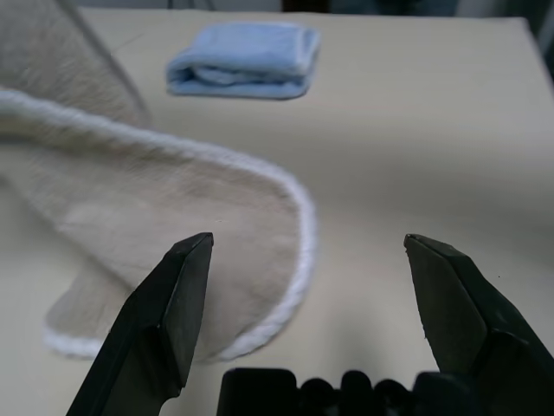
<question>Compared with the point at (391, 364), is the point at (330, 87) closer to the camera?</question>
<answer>No</answer>
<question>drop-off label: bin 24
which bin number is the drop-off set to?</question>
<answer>bin 24</answer>
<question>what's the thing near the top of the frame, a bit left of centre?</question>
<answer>a folded light blue towel</answer>
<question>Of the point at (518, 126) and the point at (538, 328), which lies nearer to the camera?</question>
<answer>point at (538, 328)</answer>
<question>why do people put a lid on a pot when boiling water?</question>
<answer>The lid traps heat and steam, so the water boils faster.</answer>
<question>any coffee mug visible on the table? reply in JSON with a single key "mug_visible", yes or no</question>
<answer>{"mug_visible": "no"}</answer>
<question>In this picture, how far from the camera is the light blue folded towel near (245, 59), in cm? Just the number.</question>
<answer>36.4</answer>
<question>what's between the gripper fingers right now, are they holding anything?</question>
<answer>nothing, gripper is open</answer>
